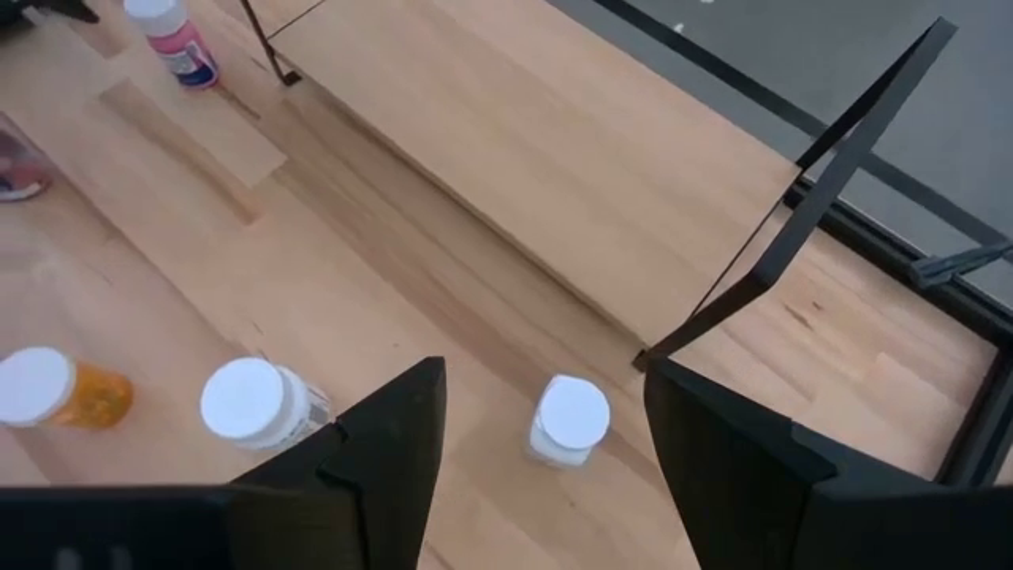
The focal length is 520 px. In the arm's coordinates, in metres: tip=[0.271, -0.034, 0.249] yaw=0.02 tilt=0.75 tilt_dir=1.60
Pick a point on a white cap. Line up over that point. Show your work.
White cap: pixel (37, 369)
Where the gripper would land: (519, 461)
Offset right in the picture ≈ -0.288 m
Offset up in the picture ≈ 0.046 m
Picture right, in the arm's axes = (cos(yaw), sin(yaw)) = (cos(0.02), sin(0.02)) = (1.000, 0.020)
Picture up, in the arm's axes = (-sin(yaw), cos(yaw)) = (-0.020, 1.000)
Move = offset right * picture right + offset up * picture up = -0.288 * (1.000, 0.020) + 0.046 * (-0.020, 1.000) = (-0.289, 0.040) m
Target = tip + move = (0.271, -0.034) + (-0.289, 0.040) = (-0.018, 0.006) m
Length of the move = sqrt((-0.289)^2 + 0.040^2) = 0.292 m
Lined up before the move (within 0.02 m)? 0.292 >= 0.02, so no
